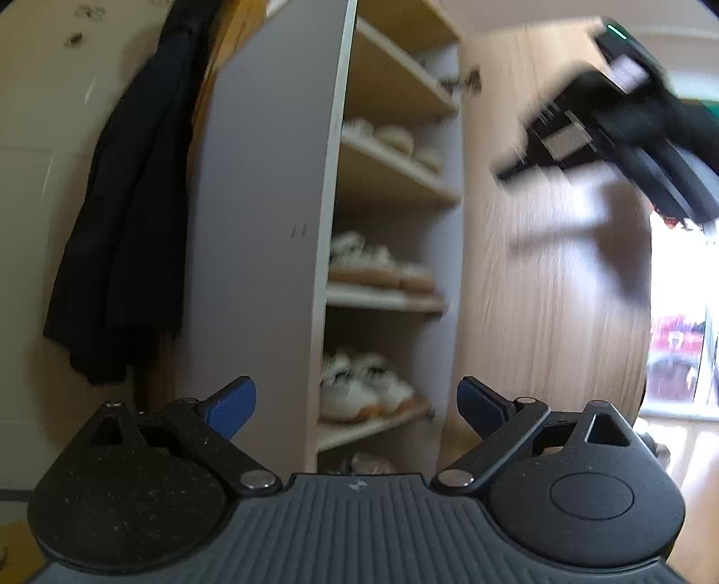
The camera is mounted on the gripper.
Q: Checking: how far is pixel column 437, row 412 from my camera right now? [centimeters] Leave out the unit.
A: 50.9
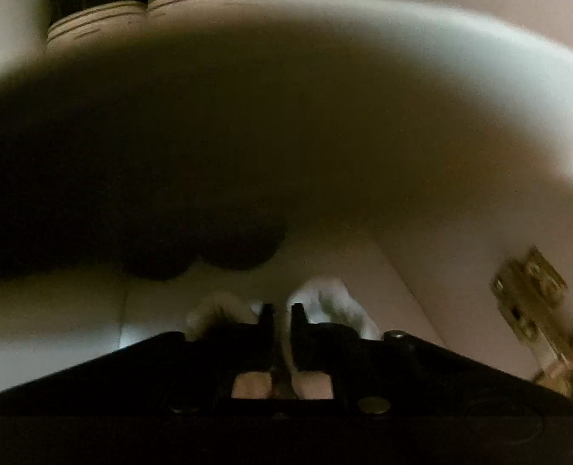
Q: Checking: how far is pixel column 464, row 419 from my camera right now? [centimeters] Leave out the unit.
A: 4.8
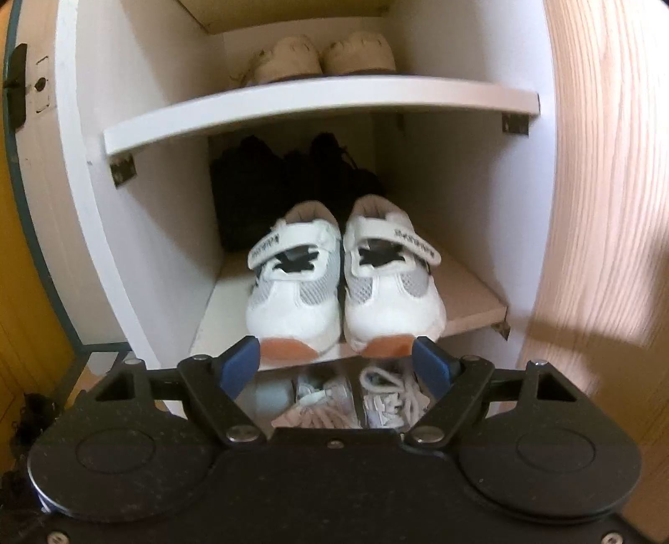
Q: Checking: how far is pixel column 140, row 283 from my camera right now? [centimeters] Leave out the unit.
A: 16.0
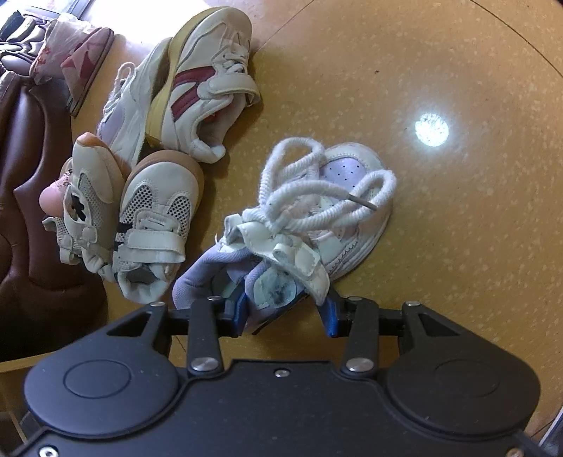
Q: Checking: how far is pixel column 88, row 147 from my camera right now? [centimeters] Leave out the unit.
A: 17.1
